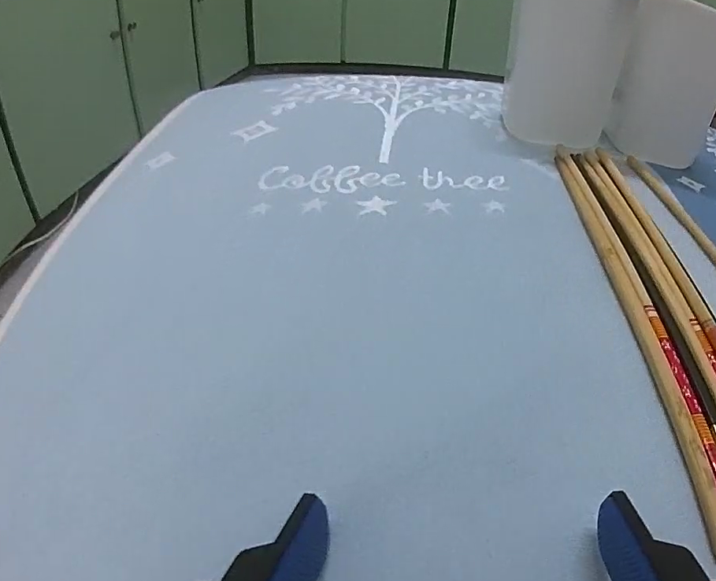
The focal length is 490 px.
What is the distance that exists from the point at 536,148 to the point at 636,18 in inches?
4.26

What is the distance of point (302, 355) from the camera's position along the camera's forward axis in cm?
16.3

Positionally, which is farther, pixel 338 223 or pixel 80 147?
pixel 80 147

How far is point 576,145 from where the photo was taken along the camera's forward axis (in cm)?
28.4

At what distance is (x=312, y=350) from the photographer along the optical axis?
16.4 cm

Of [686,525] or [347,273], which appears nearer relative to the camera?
[686,525]

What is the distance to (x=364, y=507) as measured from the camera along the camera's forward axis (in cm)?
12.1

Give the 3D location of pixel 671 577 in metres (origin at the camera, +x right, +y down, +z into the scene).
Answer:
(0.056, 0.052, 0.063)

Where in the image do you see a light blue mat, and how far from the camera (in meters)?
(305,349), 0.165 meters

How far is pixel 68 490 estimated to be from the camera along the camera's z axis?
0.418ft

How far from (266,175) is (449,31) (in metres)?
1.937

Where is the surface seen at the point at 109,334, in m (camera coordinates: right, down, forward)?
(-0.102, 0.013, 0.177)

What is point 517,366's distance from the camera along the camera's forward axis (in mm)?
154

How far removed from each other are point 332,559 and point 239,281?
0.386 feet

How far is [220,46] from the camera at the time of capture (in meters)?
1.882

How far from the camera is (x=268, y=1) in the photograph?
1.941m

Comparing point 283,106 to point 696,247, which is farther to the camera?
point 283,106

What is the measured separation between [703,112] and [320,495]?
31.7 cm
